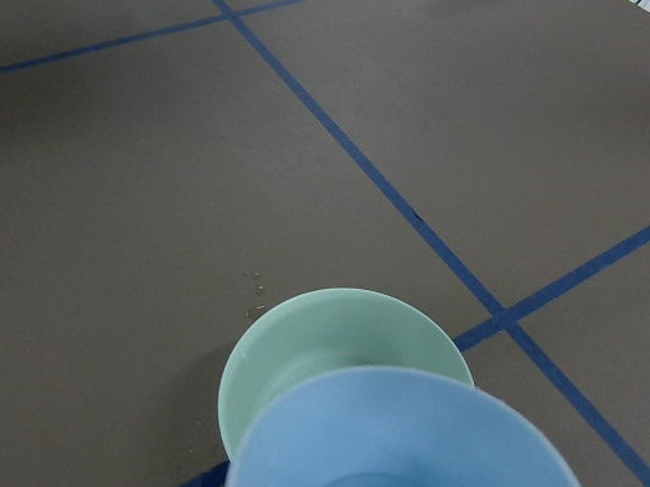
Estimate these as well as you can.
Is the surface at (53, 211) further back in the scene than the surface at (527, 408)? Yes.
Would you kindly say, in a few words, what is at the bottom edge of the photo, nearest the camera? A rounded blue cup or bowl
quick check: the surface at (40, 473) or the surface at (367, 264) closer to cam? surface at (40, 473)
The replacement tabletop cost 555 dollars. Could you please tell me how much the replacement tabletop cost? The replacement tabletop cost 555 dollars.
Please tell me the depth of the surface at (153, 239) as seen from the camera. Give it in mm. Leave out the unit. 374
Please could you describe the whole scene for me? A rounded blue container at the bottom of the view partly covers a pale green one. Around them is a plain brownish-grey surface marked with crossing strips of dark blue tape. A few tiny bits of debris lie on the surface.
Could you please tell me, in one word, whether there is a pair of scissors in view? No
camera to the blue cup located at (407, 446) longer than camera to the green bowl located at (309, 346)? No.
